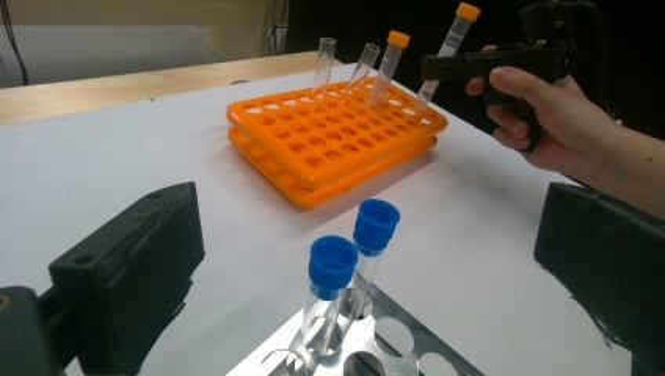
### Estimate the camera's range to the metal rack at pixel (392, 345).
150 mm.

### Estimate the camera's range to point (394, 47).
351 mm.

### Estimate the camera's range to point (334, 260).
117 mm.

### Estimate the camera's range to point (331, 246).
118 mm.

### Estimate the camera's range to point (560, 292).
310 mm.

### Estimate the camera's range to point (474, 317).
266 mm.

